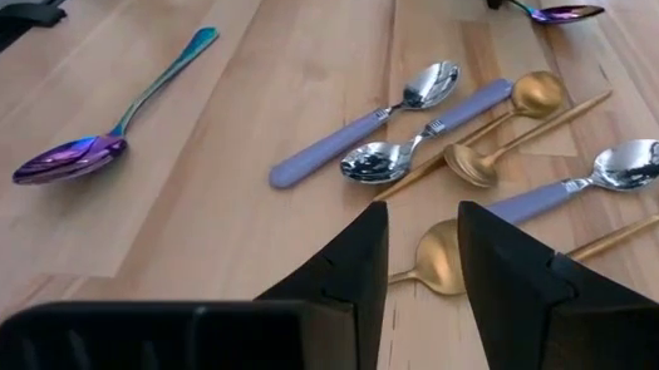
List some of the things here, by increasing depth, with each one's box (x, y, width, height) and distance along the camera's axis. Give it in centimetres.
1. gold spoon: [388, 219, 78, 76]; 20.8 cm
2. iridescent rainbow spoon: [13, 28, 205, 156]; 23.6 cm
3. gold spoon: [443, 90, 168, 97]; 25.3 cm
4. purple handled spoon: [340, 79, 173, 105]; 25.3 cm
5. gold spoon: [373, 71, 191, 130]; 30.4 cm
6. purple handled spoon: [269, 60, 192, 129]; 30.5 cm

